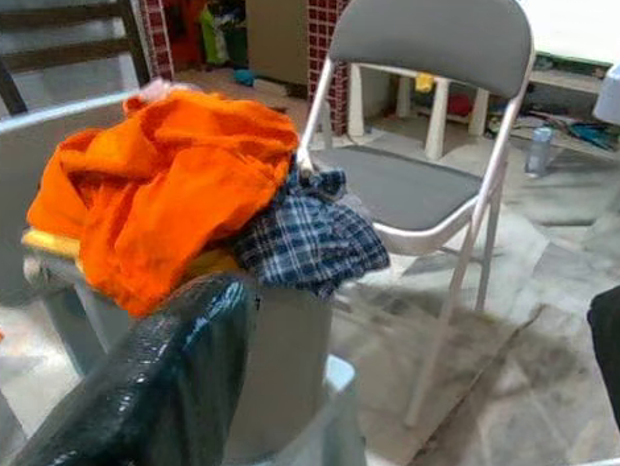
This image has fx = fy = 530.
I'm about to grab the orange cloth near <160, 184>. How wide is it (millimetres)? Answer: Something like 195 millimetres.
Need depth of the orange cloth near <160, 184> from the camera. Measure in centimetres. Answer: I'd estimate 44.4 centimetres.
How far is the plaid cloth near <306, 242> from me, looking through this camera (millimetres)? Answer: It's roughly 459 millimetres from the lens.
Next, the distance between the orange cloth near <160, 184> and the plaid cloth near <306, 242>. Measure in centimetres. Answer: I get 13.0 centimetres.
